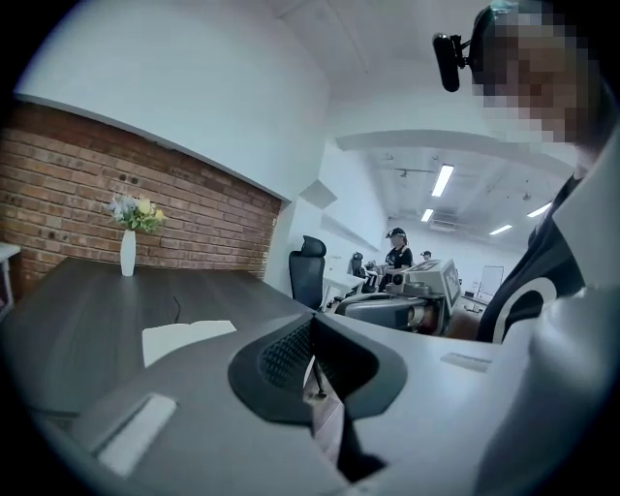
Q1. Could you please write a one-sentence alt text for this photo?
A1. A fisheye view of a bright indoor workspace with a dark table, a brick wall and people in the background.

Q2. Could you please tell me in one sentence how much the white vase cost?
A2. I'm sorry, but the price of the vase can't be told from the photo.

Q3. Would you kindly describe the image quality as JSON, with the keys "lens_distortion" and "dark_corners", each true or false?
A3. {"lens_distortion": true, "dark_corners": true}

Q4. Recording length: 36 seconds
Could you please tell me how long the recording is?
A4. 36 seconds

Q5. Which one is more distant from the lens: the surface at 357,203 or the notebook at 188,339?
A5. The surface at 357,203 lies farther out.

